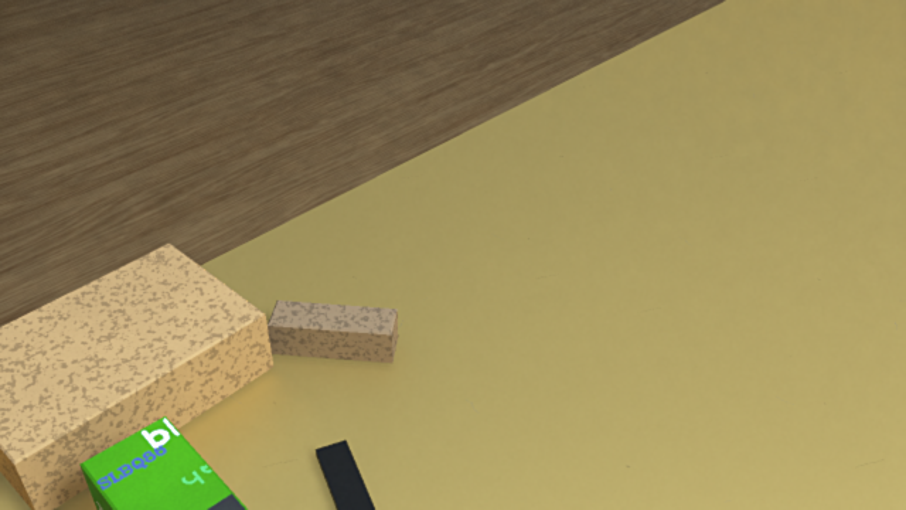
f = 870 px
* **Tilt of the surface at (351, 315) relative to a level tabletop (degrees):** 0°
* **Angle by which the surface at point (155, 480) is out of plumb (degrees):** 90°
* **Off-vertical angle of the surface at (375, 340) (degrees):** 1°
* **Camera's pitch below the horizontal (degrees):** 38°
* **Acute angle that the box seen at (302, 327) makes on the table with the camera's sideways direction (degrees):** 5°
